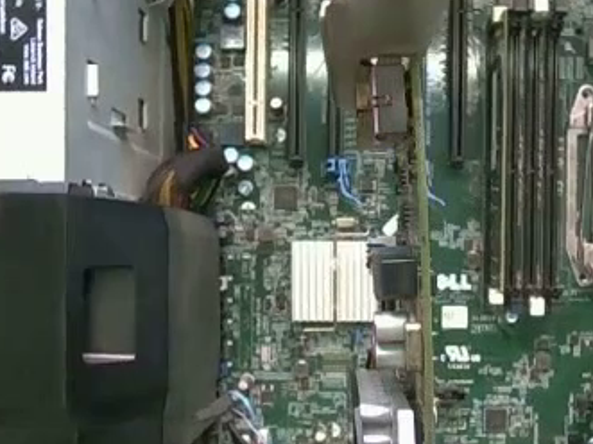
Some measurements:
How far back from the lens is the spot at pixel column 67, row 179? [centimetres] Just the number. 22.8
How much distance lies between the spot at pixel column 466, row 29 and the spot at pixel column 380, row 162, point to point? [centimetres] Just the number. 7.9
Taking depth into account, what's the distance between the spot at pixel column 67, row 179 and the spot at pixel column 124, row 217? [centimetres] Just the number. 2.2
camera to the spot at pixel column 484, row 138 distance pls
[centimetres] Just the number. 35.8
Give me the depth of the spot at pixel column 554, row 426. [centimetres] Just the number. 34.9
